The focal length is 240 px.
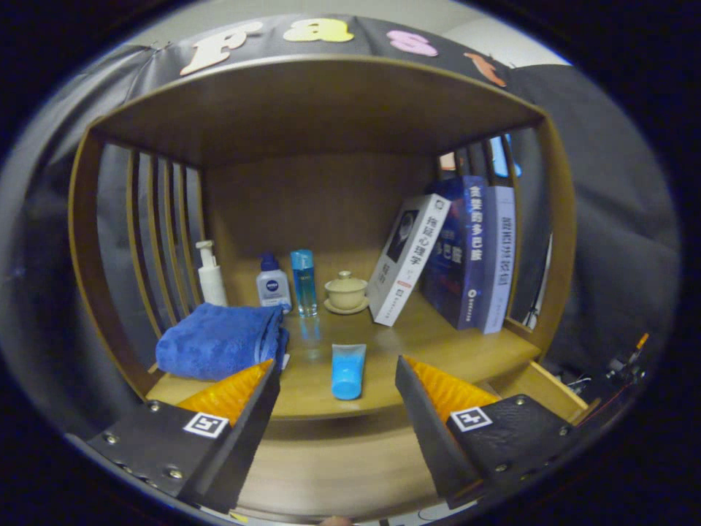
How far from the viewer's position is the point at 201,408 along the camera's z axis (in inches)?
2.76

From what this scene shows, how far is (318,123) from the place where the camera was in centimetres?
29.7

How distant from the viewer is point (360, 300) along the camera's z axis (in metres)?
0.436

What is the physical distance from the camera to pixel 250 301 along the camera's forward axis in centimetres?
50.5

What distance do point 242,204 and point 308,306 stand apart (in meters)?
0.280

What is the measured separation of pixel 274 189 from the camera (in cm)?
46.3

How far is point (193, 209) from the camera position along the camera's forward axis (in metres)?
0.392

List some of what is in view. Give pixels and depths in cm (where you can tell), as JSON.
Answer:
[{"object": "light blue tube", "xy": [347, 371], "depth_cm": 22.3}, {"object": "folded blue towel", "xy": [218, 340], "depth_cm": 24.4}, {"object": "saucer", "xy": [355, 310], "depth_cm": 43.0}, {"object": "wooden countertop", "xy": [456, 343], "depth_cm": 30.6}, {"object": "white pump bottle", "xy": [211, 276], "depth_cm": 38.0}, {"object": "pulled-out drawer", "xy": [331, 467]}]

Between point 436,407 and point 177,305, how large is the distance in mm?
383

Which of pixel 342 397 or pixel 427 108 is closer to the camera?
pixel 342 397

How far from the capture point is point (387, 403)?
0.205 m

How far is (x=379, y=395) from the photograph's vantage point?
0.219 m

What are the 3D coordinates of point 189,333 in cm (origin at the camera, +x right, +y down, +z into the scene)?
(-21.2, 10.5, 25.1)

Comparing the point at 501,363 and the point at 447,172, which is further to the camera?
the point at 447,172

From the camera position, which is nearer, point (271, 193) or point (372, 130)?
point (372, 130)

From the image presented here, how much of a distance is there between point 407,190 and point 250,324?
1.460ft

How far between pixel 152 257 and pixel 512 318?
1.845ft

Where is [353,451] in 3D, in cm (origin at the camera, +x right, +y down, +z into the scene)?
(1.0, 28.4, 21.8)
